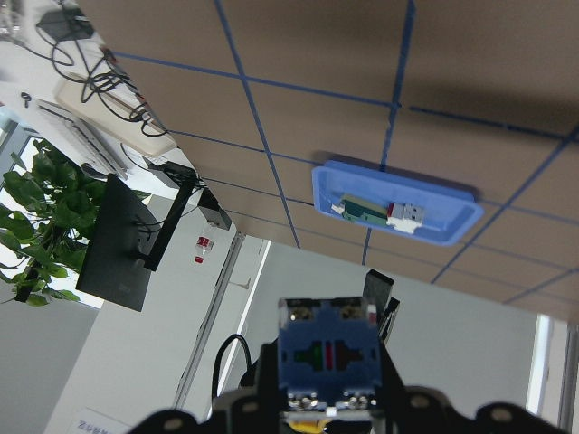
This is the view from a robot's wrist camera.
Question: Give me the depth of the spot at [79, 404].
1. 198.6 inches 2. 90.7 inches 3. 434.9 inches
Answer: 2.

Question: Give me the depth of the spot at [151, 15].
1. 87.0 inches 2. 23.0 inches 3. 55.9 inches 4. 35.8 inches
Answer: 2.

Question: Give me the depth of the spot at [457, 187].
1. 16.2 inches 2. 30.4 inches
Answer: 2.

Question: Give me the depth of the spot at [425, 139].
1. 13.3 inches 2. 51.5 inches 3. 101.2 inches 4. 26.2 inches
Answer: 4.

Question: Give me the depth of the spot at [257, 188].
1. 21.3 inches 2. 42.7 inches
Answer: 2.

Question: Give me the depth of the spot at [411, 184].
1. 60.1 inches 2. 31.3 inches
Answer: 2.

